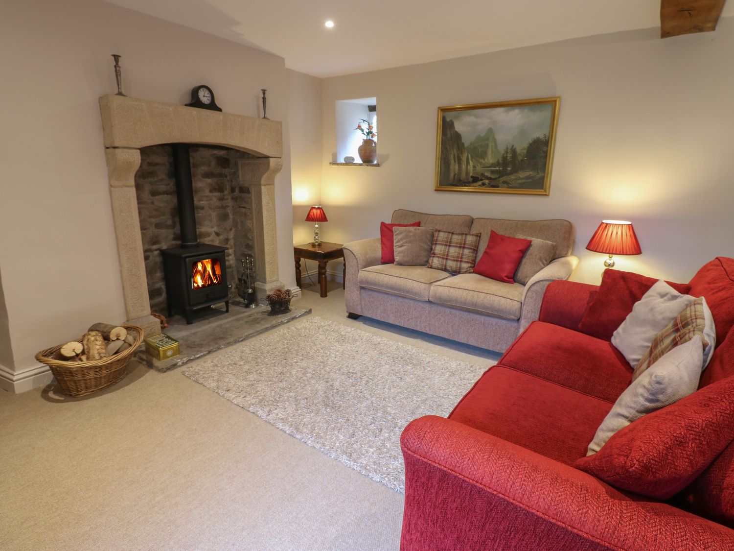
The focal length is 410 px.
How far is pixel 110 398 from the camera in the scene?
257 centimetres

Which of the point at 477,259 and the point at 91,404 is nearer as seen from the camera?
the point at 91,404

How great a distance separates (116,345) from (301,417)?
1.39m

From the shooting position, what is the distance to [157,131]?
299 cm

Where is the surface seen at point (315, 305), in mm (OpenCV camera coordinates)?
(-552, 319, 4363)

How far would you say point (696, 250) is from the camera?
10.3ft

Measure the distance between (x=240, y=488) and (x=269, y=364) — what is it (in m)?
1.19

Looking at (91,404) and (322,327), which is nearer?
(91,404)

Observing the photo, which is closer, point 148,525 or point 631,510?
point 631,510

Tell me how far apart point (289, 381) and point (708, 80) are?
365 cm

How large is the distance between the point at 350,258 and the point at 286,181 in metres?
1.11

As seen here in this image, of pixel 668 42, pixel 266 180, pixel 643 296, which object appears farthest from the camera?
pixel 266 180

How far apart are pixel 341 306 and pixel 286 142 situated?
1.77 metres

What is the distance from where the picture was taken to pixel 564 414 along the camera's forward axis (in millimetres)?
1600

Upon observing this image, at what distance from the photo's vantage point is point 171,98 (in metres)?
3.14

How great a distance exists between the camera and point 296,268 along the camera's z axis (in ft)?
15.8

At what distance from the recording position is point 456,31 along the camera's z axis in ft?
10.5

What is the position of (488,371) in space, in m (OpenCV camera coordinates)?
(0.60, 0.47, 2.00)

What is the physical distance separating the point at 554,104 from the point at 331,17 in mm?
1989

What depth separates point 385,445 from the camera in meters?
2.14

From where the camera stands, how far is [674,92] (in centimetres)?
304

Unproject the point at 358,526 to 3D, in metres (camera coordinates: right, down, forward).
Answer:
(-0.04, 1.03, 1.67)

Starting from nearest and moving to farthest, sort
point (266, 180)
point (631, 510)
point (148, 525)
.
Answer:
point (631, 510)
point (148, 525)
point (266, 180)
